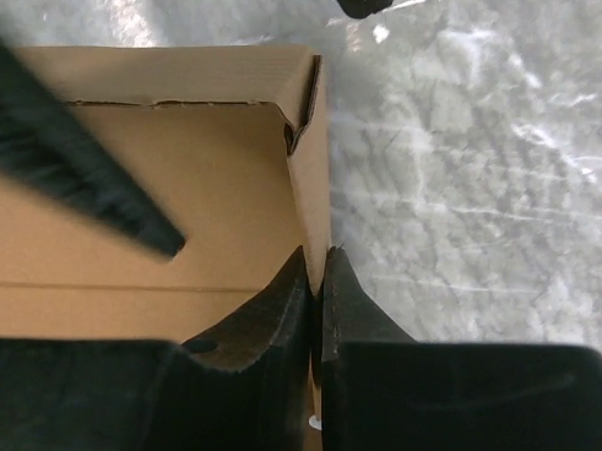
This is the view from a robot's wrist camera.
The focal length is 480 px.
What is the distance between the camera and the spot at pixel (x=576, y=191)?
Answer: Approx. 20 cm.
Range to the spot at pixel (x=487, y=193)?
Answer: Approx. 20 cm.
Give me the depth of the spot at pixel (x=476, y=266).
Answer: Approx. 21 cm.
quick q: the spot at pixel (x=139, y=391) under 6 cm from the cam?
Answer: Yes.
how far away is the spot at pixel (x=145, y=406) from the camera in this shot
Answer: Approx. 3 cm.
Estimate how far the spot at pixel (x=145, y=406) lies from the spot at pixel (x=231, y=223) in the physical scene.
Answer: Approx. 14 cm.
